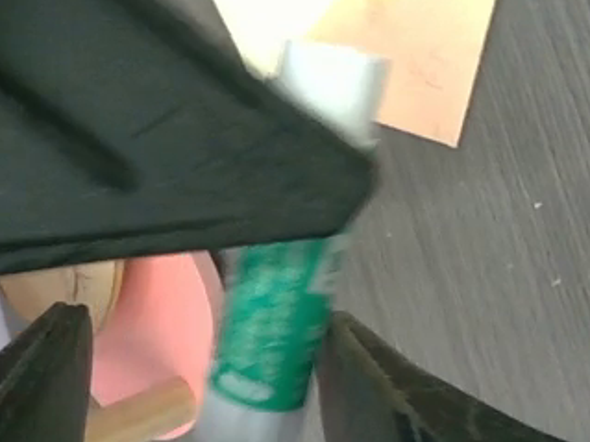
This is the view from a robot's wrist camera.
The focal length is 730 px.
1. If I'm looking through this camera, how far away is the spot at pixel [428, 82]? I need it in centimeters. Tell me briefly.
Maybe 34.7 centimeters.
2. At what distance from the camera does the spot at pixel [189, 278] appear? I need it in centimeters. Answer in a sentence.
That's 44.4 centimeters.
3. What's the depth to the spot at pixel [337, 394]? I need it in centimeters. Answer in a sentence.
The depth is 12.2 centimeters.
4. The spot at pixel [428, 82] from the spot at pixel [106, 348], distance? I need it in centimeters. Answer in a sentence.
My estimate is 30.3 centimeters.
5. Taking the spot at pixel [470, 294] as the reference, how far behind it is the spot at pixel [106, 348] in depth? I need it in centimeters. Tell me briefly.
15.9 centimeters farther.
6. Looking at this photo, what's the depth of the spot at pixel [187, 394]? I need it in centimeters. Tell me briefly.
About 45.6 centimeters.
